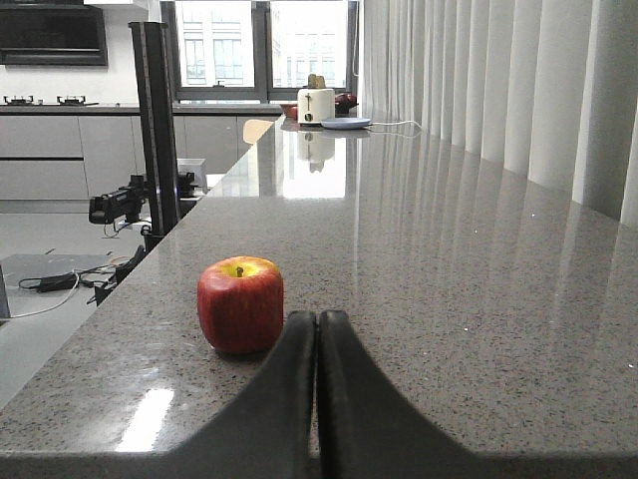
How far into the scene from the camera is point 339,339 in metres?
0.103

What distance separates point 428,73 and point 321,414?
1.975 meters

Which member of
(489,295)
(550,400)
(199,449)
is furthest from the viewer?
(489,295)

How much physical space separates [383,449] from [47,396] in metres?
0.337

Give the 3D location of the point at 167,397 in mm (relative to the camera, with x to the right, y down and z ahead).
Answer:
(-101, 118, 328)

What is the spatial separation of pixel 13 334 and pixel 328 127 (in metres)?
1.630

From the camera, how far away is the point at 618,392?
332 mm

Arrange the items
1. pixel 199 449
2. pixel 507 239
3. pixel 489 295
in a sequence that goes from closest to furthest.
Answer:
pixel 199 449
pixel 489 295
pixel 507 239

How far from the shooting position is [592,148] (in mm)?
798

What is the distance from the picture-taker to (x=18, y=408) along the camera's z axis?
31.8cm

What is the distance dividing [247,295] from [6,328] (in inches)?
90.79

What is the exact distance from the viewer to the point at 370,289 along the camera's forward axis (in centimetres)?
49.8

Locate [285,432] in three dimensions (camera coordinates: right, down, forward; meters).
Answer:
(-0.005, 0.030, 0.070)

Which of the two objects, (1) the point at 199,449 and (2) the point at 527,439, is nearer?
(1) the point at 199,449

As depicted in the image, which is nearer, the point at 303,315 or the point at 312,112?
the point at 303,315

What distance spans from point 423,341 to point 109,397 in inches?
9.16

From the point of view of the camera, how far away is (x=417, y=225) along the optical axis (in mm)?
719

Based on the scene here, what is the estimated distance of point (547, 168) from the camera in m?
0.955

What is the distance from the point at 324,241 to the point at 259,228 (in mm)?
116

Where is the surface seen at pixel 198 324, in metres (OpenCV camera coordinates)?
(-0.106, 0.091, 0.428)

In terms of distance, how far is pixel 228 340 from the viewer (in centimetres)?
36.3

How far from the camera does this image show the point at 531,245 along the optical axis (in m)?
0.624

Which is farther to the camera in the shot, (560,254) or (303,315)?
(560,254)
